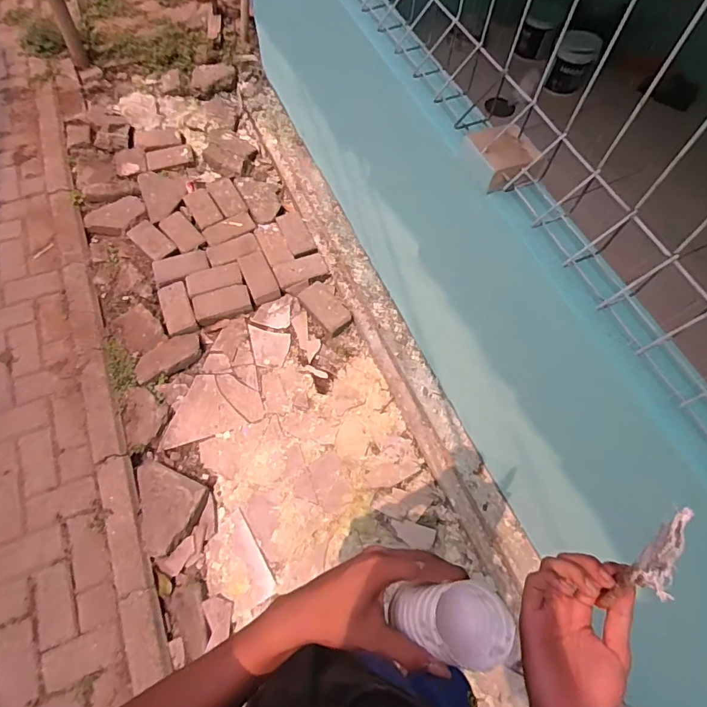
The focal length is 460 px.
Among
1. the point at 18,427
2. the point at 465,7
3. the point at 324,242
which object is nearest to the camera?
the point at 465,7

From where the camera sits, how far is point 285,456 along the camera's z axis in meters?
1.537

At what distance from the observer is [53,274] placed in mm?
1679

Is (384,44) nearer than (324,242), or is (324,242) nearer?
(384,44)

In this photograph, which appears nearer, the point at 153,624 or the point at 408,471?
the point at 153,624

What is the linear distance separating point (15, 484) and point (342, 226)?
1.445 metres

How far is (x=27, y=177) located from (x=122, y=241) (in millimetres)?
499

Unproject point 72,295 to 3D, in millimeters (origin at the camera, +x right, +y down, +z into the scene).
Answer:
(-1030, -216, 1659)

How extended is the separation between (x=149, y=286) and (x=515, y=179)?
1363 millimetres

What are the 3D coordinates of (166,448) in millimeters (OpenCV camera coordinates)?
(-613, 308, 1527)

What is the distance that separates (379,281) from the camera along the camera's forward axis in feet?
5.987

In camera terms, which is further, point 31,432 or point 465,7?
point 31,432

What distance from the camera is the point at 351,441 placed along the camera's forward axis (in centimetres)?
158.2

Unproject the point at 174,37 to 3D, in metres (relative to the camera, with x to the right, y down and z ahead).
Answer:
(-0.913, -1.619, 2.237)

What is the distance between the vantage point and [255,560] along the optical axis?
1.403 metres

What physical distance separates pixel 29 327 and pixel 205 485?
0.843m

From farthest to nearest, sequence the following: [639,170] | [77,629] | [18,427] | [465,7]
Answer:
1. [18,427]
2. [77,629]
3. [465,7]
4. [639,170]

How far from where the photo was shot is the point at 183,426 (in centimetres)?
156.6

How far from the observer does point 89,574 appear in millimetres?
1320

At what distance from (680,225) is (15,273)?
6.563ft

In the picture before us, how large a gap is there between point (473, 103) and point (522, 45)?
0.187 metres

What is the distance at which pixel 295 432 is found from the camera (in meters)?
1.581

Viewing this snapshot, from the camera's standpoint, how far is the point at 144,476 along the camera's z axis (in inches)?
57.31
